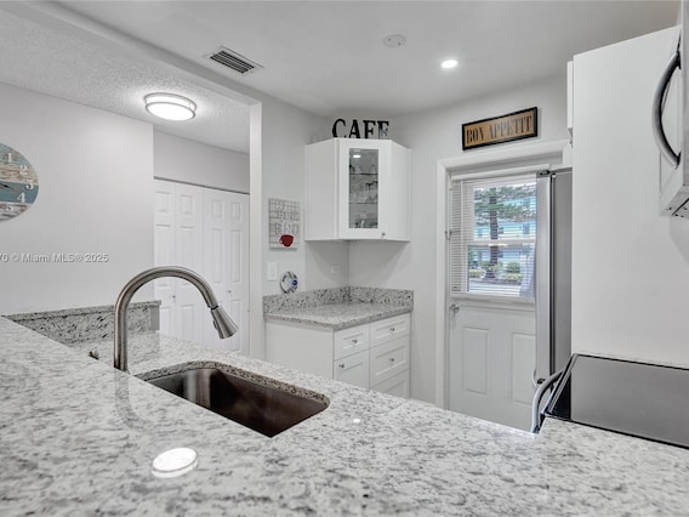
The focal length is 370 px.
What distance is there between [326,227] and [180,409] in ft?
8.01

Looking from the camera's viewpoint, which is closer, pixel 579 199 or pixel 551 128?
pixel 579 199

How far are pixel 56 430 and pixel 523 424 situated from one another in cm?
290

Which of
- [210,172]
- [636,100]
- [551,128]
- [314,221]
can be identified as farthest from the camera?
[210,172]

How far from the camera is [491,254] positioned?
285 cm

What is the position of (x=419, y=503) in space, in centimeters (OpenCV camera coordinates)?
(8, 27, 41)

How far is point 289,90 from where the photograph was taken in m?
2.79

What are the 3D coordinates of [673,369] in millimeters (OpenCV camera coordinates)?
(1002, 338, 1139)

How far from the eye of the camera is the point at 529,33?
2073mm

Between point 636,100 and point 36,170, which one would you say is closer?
point 636,100

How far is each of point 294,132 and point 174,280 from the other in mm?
2076

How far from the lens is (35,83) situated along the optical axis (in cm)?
272

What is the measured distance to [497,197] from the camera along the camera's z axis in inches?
112

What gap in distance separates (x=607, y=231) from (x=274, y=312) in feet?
7.00

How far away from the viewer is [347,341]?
2.49m

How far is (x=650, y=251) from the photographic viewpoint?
1.22m

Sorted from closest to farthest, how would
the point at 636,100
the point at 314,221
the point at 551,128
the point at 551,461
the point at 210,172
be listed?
1. the point at 551,461
2. the point at 636,100
3. the point at 551,128
4. the point at 314,221
5. the point at 210,172

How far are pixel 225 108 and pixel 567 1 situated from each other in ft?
8.15

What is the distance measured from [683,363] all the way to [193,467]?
143cm

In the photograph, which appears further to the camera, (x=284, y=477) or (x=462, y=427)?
(x=462, y=427)

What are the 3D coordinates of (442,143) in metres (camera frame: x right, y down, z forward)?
(0.80, -0.94, 3.04)

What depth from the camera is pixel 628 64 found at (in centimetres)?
125

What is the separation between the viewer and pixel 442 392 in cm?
302
